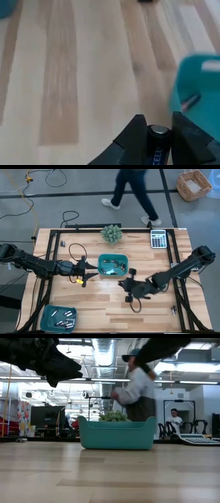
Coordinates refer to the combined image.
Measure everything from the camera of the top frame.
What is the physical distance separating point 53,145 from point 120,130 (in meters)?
0.09

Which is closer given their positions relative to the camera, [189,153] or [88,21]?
[189,153]

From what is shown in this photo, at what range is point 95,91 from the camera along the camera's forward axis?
317 millimetres

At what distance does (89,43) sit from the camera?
368 mm

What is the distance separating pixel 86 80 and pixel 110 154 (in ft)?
0.86

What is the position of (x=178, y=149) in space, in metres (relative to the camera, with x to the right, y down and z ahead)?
(0.026, 0.025, 0.080)

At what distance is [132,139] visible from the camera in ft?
0.25

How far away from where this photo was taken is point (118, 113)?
302mm

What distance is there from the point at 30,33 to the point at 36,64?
64 millimetres

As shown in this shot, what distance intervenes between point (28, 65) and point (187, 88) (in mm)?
238

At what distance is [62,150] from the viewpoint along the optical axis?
26.4 centimetres

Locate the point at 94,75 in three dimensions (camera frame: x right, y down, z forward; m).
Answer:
(-0.022, -0.010, 0.333)

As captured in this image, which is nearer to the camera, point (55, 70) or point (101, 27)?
point (55, 70)

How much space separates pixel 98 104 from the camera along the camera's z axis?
0.31 m

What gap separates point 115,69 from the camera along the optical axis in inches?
13.58

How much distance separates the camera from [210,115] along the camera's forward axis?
1.041 ft

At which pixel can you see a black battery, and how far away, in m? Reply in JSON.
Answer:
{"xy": [156, 160], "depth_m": 0.097}

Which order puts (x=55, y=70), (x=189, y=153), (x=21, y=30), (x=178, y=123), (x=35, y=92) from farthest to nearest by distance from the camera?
1. (x=21, y=30)
2. (x=55, y=70)
3. (x=35, y=92)
4. (x=178, y=123)
5. (x=189, y=153)
